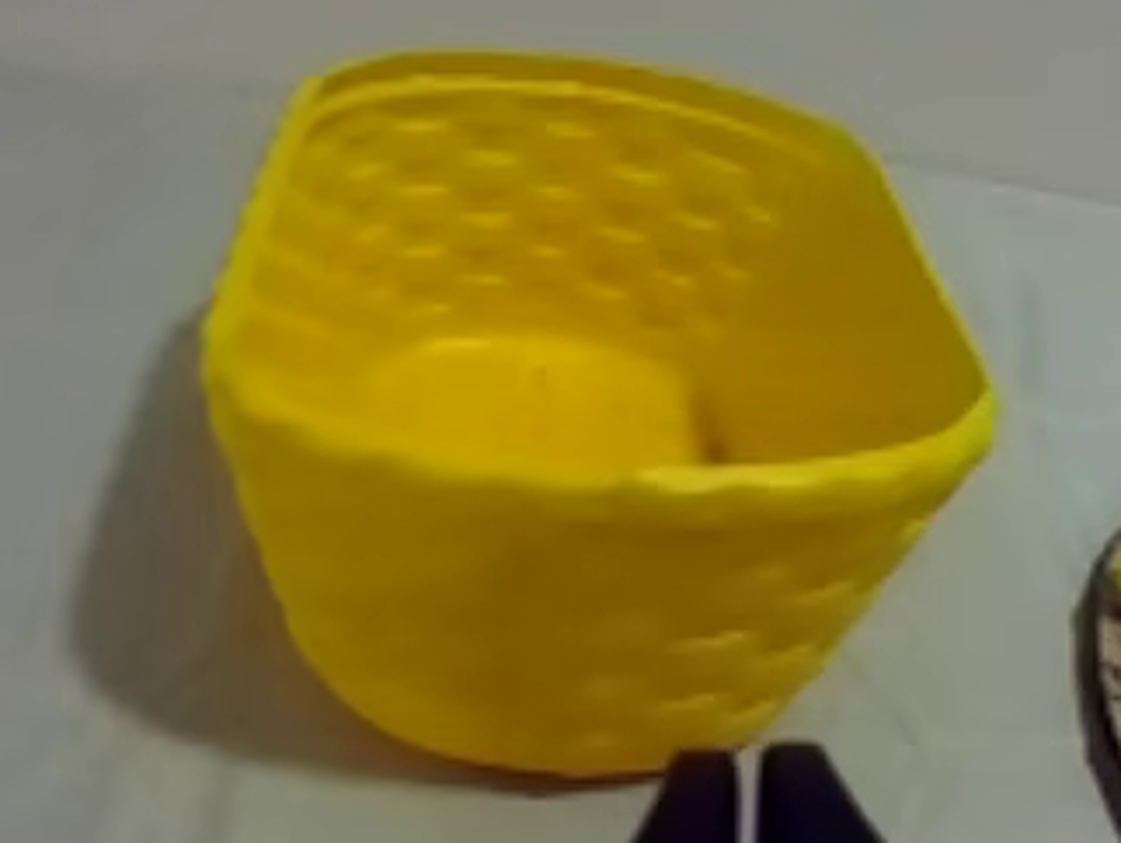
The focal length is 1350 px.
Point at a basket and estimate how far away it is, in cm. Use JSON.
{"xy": [604, 405], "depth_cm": 48.0}
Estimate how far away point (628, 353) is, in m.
0.500
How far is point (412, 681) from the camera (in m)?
0.321
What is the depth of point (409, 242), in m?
0.460
